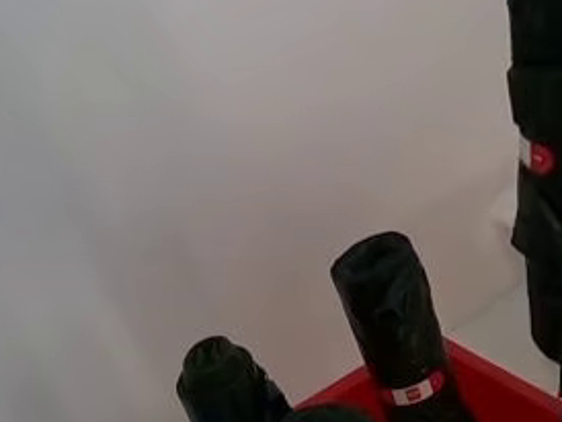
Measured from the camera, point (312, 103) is 54.5 cm away.
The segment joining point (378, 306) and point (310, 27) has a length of 22.1 cm.
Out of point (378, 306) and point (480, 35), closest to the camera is point (378, 306).
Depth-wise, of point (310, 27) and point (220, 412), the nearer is point (220, 412).
